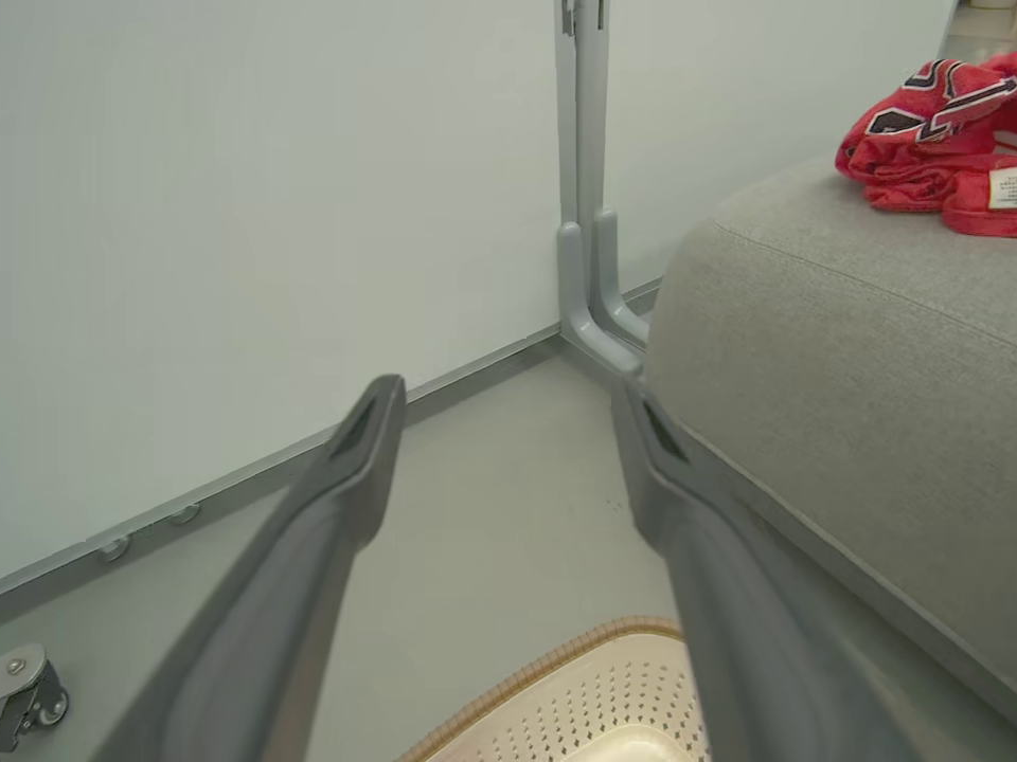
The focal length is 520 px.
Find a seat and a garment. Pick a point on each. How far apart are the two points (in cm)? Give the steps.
Seat: at (913, 368), depth: about 34.2 cm
Garment: at (988, 146), depth: about 35.9 cm
Gap in the image plane: about 18.0 cm
Depth gap = 35.9 - 34.2 = 1.7 cm
Distance = sqrt(gap in the image plane^2 + depth gap^2) = sqrt(18.0^2 + 1.7^2) = 18.1 cm
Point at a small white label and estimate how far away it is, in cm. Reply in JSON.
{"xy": [1013, 181], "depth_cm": 34.1}
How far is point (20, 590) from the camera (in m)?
0.60
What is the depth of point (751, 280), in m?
0.44
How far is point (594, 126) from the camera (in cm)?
66.9
